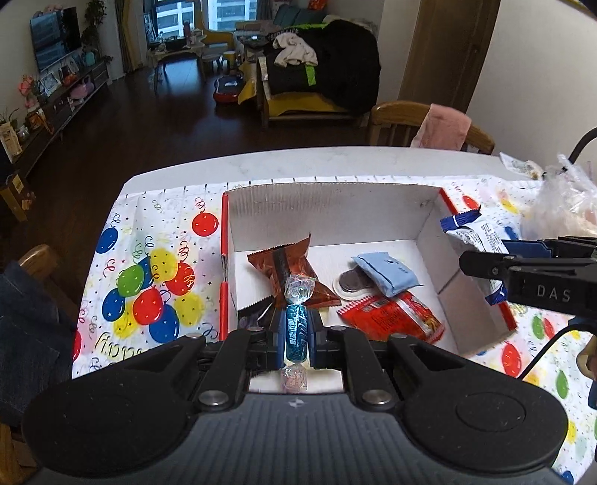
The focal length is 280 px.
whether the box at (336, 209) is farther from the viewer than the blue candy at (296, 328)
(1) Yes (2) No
1
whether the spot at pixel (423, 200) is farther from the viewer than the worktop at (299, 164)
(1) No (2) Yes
1
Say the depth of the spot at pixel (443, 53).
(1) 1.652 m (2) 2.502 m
1
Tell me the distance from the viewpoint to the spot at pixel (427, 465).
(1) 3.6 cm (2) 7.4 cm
1
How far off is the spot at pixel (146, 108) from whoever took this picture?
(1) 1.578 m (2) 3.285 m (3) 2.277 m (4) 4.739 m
3
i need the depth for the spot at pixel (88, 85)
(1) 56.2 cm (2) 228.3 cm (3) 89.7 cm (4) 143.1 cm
2
